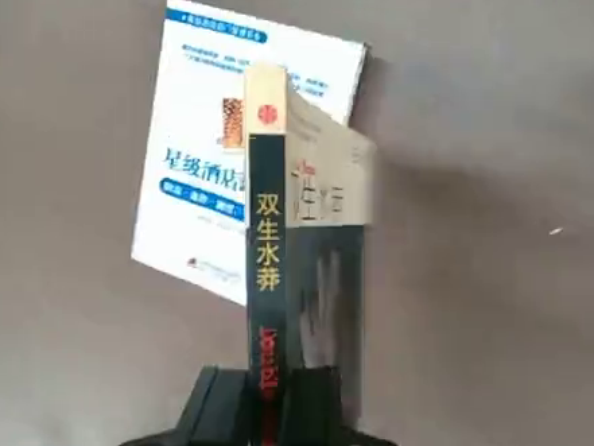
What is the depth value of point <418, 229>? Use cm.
Estimated at 44.7 centimetres.
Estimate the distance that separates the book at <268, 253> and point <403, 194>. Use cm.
It comes to 32.9 centimetres.
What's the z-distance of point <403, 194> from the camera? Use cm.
Approximately 44.5 centimetres.
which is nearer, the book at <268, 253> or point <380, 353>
The book at <268, 253> is closer to the camera.
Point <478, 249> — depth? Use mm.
Depth: 434 millimetres.
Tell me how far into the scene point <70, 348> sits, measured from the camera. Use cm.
Looks like 61.8 centimetres.
